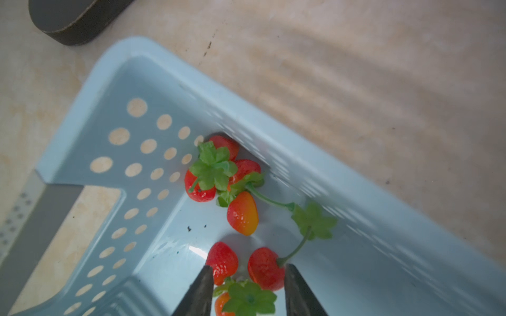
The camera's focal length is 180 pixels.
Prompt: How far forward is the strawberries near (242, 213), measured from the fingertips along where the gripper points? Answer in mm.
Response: 22 mm

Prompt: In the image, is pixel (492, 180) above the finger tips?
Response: yes

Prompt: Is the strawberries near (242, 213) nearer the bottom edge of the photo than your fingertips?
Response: no

